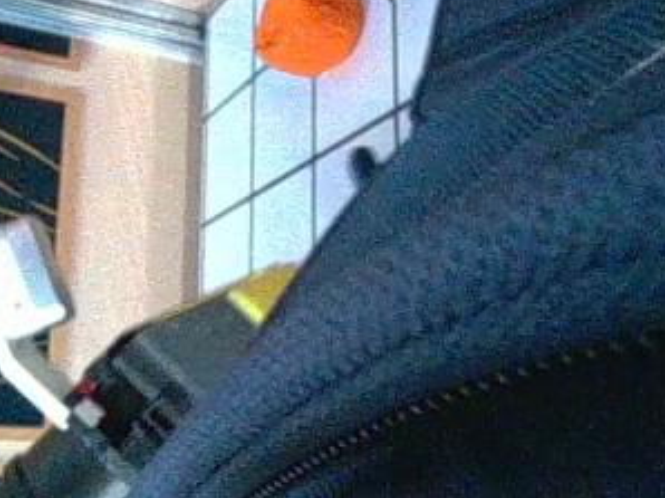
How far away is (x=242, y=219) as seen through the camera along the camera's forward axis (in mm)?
706

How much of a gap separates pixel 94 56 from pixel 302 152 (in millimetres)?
335

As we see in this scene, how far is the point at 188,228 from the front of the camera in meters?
0.812

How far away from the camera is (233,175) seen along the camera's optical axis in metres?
0.734

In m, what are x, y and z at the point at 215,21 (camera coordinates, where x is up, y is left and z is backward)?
(0.207, 0.108, -0.812)

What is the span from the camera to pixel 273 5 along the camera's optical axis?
0.567m

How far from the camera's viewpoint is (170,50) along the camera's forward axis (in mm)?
890

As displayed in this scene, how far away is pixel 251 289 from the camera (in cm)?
30.9

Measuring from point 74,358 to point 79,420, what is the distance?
509 millimetres

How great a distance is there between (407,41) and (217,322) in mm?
283

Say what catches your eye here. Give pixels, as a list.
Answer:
- navy cloth (643, 423)

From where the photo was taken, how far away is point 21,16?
0.814 metres

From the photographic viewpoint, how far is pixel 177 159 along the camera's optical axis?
2.868 feet

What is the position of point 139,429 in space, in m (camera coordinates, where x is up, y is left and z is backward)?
(-0.062, 0.066, -0.296)
